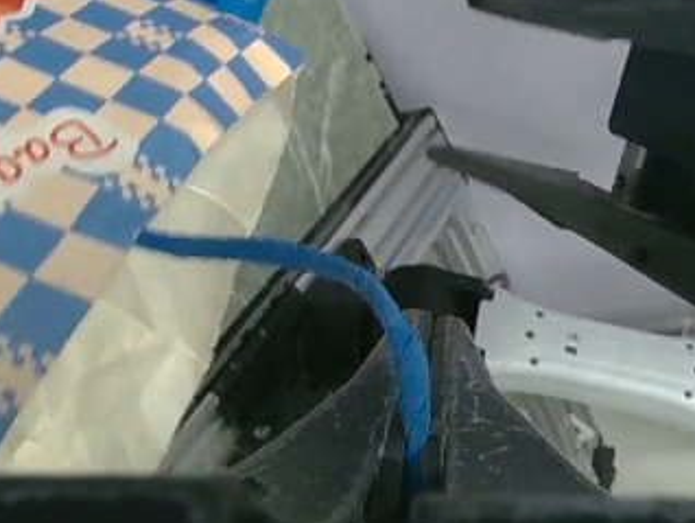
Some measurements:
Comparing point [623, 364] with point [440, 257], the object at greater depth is point [440, 257].
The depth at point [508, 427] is 9.3 centimetres.
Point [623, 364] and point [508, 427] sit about 49.3 centimetres from each other.
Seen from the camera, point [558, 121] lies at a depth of 79.6 centimetres.
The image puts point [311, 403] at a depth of 64.8 centimetres.
